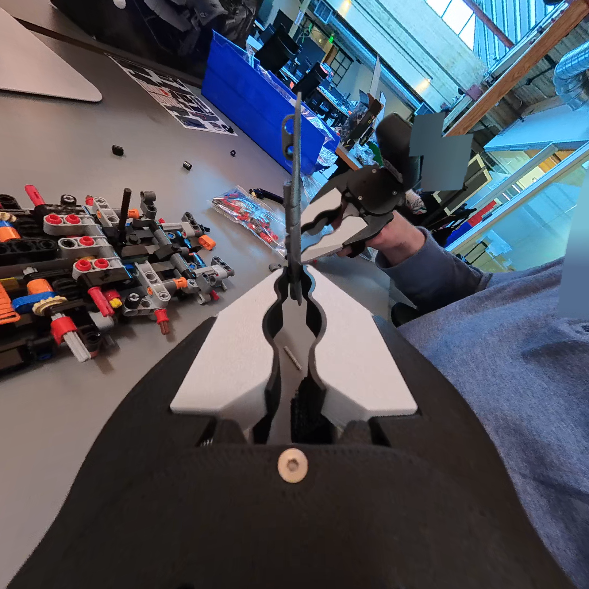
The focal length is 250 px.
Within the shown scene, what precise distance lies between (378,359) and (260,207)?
0.993ft

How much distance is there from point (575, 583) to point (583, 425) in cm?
8.3

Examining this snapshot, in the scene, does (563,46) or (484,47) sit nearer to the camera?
(563,46)

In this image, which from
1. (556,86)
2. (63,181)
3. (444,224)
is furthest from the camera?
(556,86)

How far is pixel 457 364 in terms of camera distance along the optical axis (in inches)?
9.11

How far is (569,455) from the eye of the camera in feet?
0.50

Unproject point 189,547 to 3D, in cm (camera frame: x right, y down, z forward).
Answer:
(-1.7, 4.1, 4.0)

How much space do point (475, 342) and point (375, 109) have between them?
2.02 m

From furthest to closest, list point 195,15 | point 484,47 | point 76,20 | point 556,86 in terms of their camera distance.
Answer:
point 484,47 → point 556,86 → point 195,15 → point 76,20

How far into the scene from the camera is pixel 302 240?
38.6 centimetres

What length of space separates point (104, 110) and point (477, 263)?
4700mm

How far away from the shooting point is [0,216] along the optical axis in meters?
0.12

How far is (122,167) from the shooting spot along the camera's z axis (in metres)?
0.24

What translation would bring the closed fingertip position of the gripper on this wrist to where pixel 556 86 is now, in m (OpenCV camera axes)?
(3.340, -2.644, 3.001)

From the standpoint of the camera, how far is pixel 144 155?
0.900ft

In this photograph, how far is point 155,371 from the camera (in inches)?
2.88

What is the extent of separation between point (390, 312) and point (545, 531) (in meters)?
0.29

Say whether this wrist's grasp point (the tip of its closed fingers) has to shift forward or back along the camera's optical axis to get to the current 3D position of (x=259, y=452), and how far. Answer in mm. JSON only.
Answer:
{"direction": "back", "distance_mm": 100}

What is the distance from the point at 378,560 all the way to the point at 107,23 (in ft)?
2.08

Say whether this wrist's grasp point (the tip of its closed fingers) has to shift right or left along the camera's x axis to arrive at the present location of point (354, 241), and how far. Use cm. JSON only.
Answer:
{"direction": "right", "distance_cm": 7.3}

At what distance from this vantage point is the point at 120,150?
0.24 m

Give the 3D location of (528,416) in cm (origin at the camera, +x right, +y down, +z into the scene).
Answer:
(16.6, 8.7, 17.5)

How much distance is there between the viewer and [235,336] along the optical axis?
3.38 inches

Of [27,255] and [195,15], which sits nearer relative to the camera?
[27,255]

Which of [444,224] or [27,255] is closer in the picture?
[27,255]

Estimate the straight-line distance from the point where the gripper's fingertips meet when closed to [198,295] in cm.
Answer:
9.4

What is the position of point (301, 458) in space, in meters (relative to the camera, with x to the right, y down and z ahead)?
(0.001, 0.034, 0.051)
